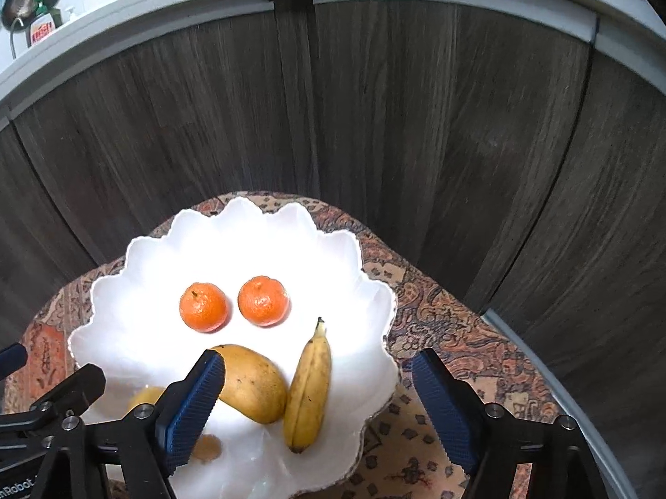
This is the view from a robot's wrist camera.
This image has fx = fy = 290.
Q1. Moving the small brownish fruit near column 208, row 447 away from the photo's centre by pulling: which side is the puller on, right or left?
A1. left

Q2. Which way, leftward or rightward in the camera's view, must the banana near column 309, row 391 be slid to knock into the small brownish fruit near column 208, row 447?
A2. leftward

